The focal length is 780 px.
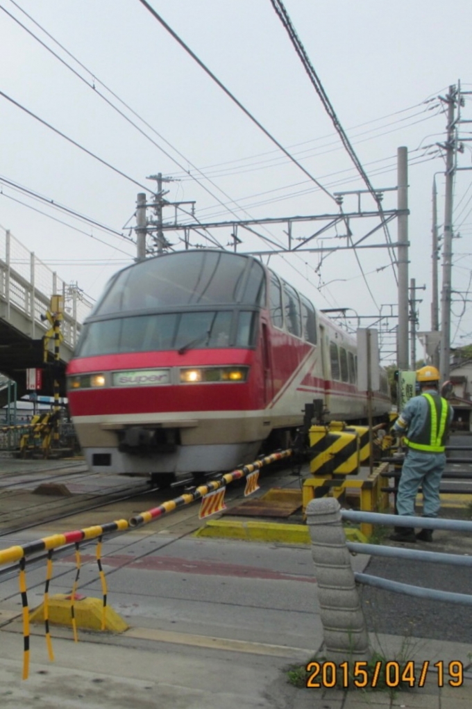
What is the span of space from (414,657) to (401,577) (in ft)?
6.16

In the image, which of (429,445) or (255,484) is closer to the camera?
(429,445)

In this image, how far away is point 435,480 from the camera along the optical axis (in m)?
7.75

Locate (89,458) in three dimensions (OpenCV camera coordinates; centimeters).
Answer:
(-196, 139, 1035)

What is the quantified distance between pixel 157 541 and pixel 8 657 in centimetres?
328

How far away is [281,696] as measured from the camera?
3982 millimetres

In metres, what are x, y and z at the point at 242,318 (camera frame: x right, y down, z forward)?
(0.09, -0.47, 10.20)

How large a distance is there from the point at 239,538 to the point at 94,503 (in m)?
3.42

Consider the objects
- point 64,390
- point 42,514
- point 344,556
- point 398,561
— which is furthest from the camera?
point 64,390

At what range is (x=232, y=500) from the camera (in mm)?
10719

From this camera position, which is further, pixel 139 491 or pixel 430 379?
pixel 139 491

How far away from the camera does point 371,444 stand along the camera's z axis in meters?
9.14

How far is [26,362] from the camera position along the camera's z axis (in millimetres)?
24125

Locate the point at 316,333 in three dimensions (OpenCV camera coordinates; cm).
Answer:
(160, -42, 1531)

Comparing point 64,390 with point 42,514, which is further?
point 64,390

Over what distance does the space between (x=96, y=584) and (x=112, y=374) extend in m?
4.33

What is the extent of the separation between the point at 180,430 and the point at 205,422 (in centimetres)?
35

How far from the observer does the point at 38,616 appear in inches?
202

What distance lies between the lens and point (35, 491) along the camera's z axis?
37.6 feet

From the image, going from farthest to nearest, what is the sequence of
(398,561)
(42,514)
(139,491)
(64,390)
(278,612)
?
(64,390) > (139,491) > (42,514) > (398,561) > (278,612)

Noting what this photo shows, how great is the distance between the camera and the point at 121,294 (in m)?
11.1

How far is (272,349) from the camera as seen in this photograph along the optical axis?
36.0 feet

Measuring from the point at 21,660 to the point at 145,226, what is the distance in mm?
19767
